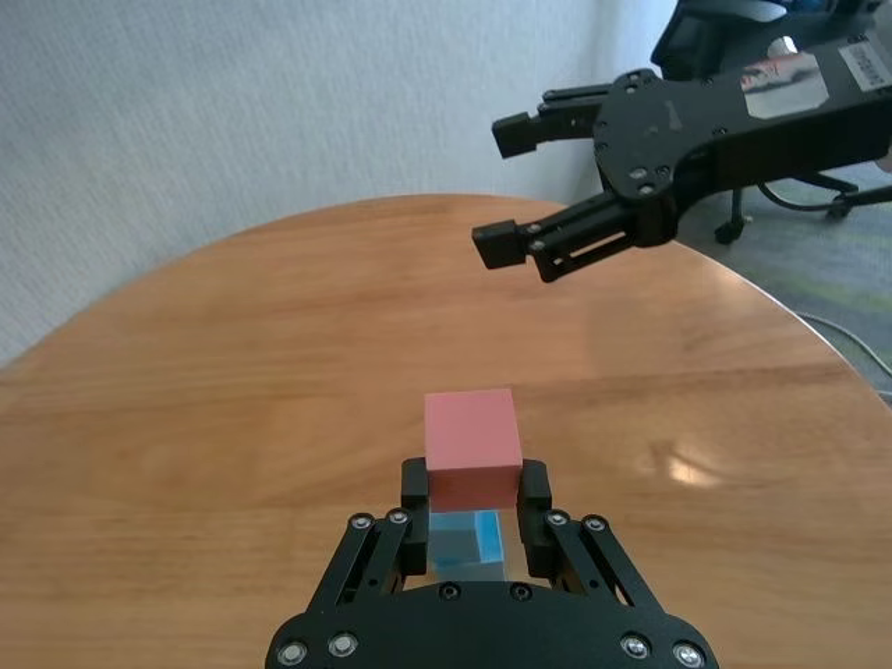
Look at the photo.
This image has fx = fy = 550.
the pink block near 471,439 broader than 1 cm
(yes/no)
yes
